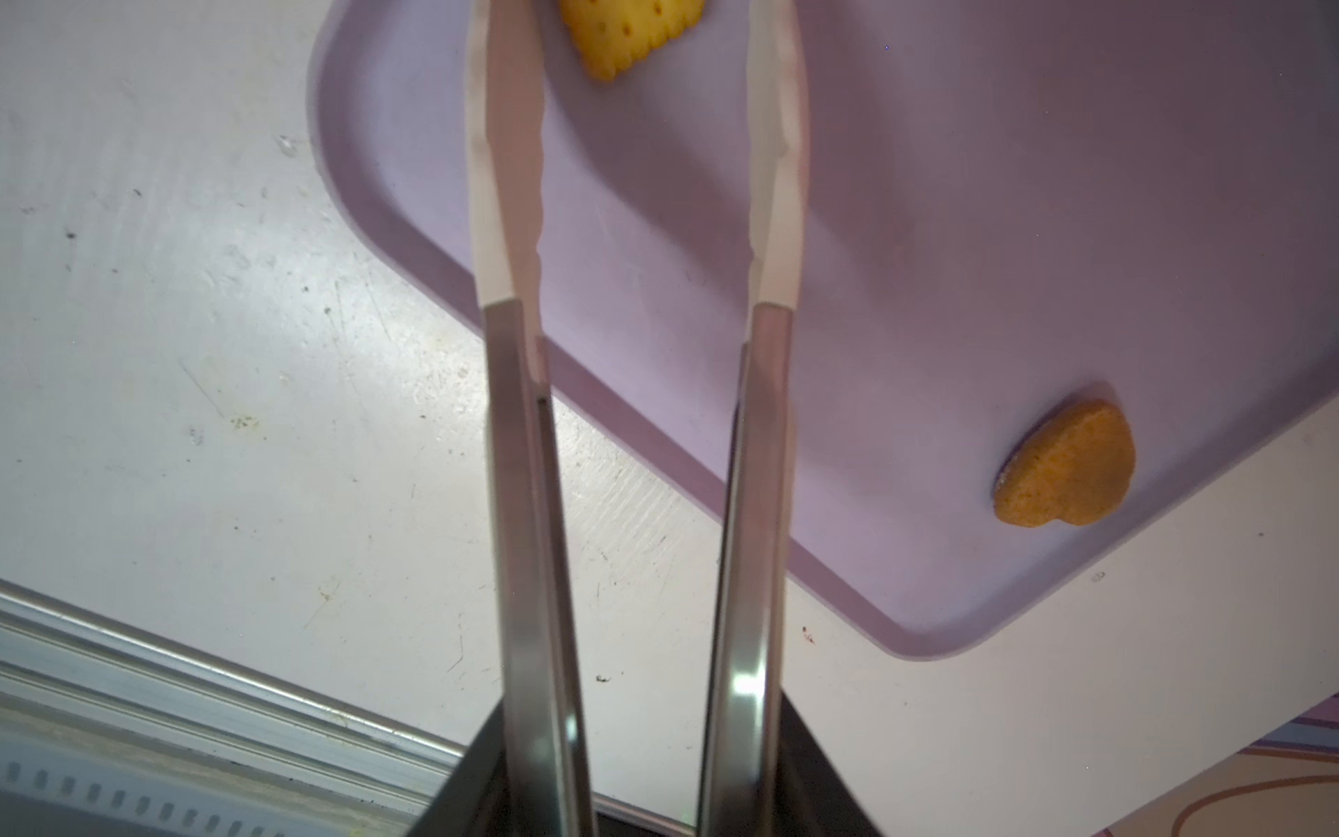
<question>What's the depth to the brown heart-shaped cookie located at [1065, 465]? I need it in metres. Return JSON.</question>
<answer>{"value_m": 0.181}</answer>
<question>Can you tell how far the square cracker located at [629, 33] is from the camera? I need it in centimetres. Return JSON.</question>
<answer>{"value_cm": 11.8}</answer>
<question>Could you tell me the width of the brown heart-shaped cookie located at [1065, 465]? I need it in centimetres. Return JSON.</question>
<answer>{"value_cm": 4.9}</answer>
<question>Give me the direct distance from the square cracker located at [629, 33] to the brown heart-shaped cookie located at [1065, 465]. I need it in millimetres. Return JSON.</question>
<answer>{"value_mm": 207}</answer>
